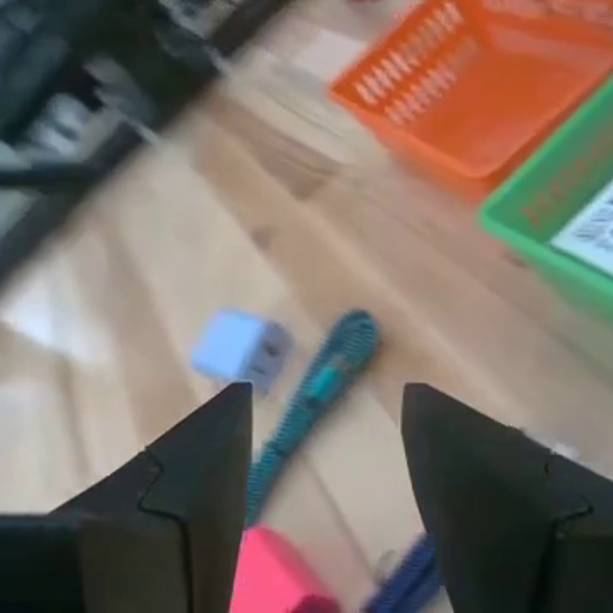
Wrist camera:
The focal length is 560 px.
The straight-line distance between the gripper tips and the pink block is 0.134 meters.
